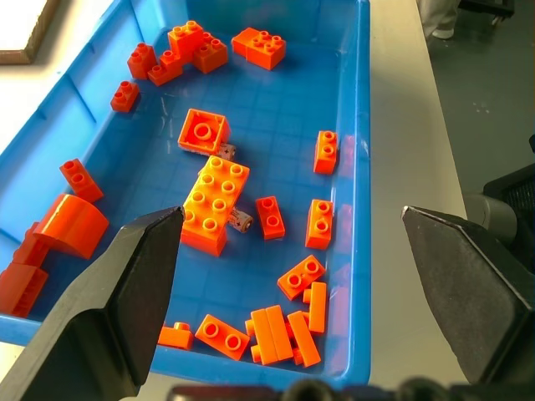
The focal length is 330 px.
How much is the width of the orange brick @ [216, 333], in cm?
Around 1.4 cm across.
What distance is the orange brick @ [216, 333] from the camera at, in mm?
Maybe 187 mm.
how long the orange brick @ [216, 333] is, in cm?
It measures roughly 2.9 cm.
